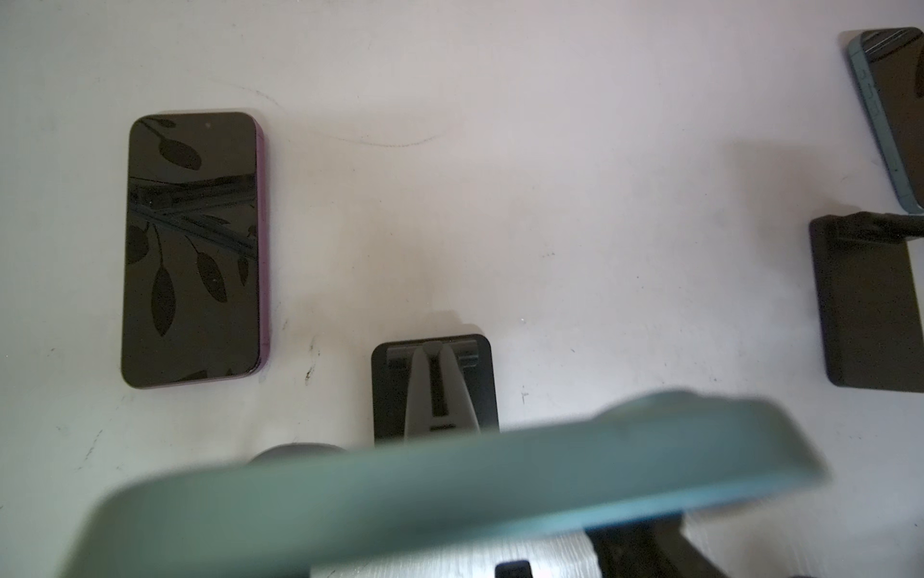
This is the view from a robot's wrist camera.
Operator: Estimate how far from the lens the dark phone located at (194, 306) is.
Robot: 0.178 m, roughly.
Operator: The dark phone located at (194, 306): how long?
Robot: around 0.146 m
